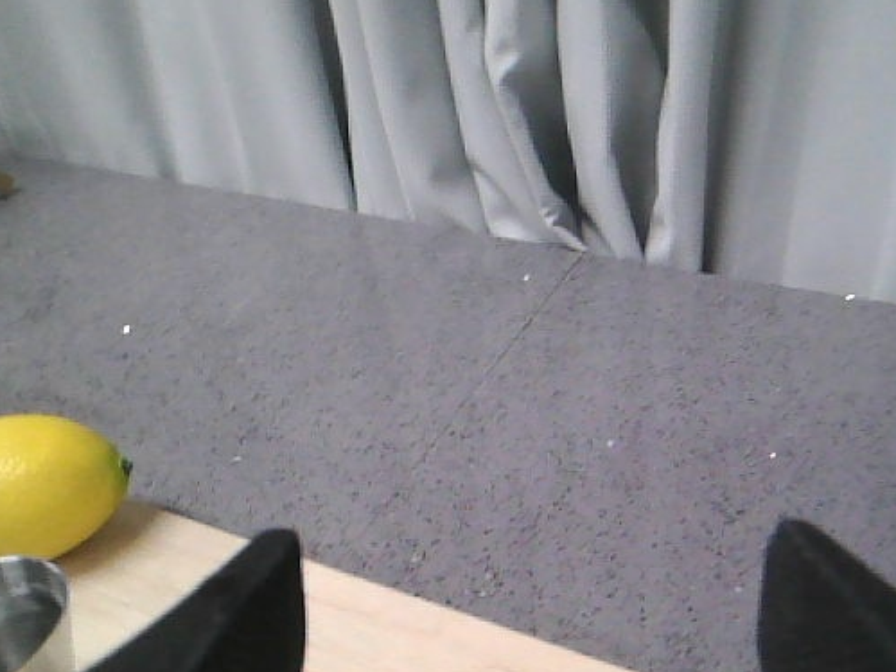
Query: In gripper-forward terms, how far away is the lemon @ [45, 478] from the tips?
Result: Around 22.5 cm.
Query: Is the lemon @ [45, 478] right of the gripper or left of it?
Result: Left.
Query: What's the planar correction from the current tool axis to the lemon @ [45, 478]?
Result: Left by 20.2 cm and down by 10.7 cm.
